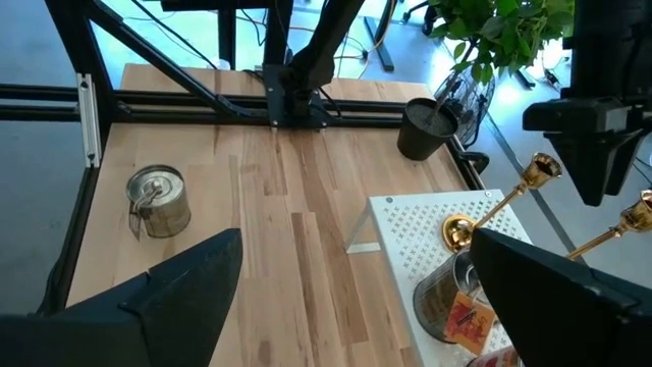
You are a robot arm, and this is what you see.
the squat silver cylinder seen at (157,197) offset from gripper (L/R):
Left 0.26 metres.
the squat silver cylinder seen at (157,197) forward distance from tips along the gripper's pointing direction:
0.33 metres.
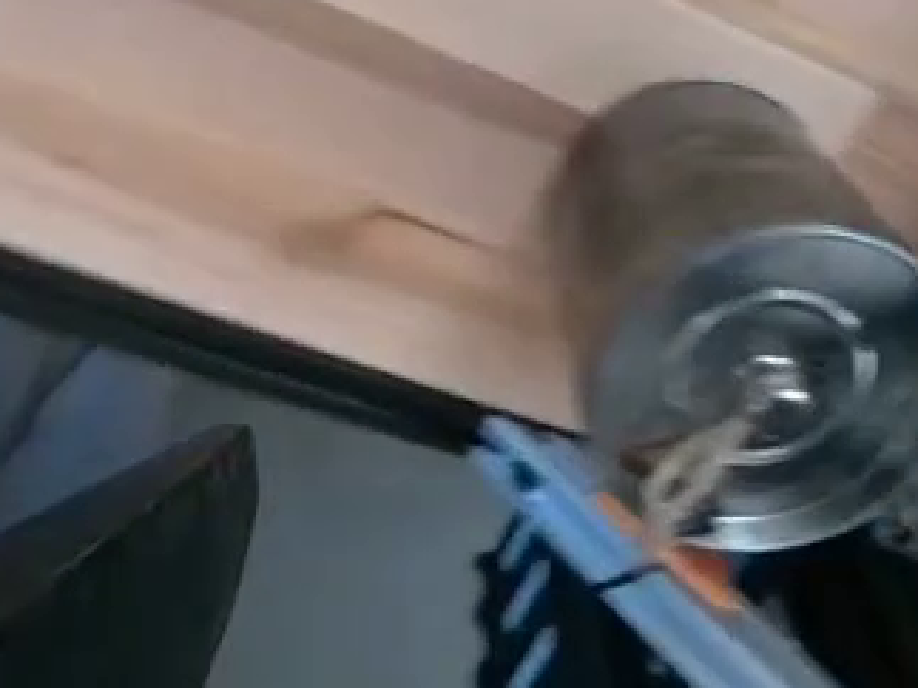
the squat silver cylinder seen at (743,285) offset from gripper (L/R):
Right 0.03 metres.
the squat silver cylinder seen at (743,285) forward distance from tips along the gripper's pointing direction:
0.06 metres.
